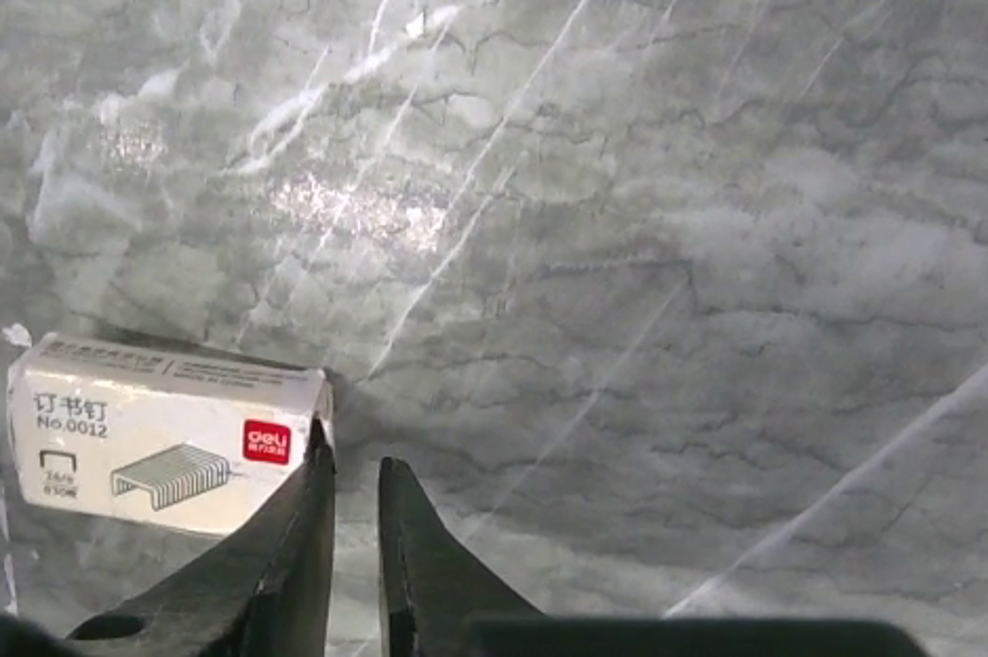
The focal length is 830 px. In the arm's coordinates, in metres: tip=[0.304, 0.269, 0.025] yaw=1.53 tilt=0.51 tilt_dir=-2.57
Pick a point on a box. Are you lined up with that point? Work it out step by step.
Box: pixel (169, 439)
Going straight down, the gripper lands at: (375, 444)
Offset right in the image ≈ -0.032 m
Offset up in the image ≈ 0.007 m
Image right, in the arm's axes = (cos(yaw), sin(yaw)) = (cos(1.53), sin(1.53)) = (0.041, 0.999)
Image up, in the arm's axes = (-sin(yaw), cos(yaw)) = (-0.999, 0.041)
Move = offset right × image right + offset up × image up = -0.032 × (0.041, 0.999) + 0.007 × (-0.999, 0.041) = (-0.008, -0.032) m
Target = tip + move = (0.304, 0.269) + (-0.008, -0.032) = (0.296, 0.237) m
Distance to move = √((-0.008)² + (-0.032)²) = 0.033 m
Lined up (within 0.02 m)? 0.033 ≥ 0.02, so no
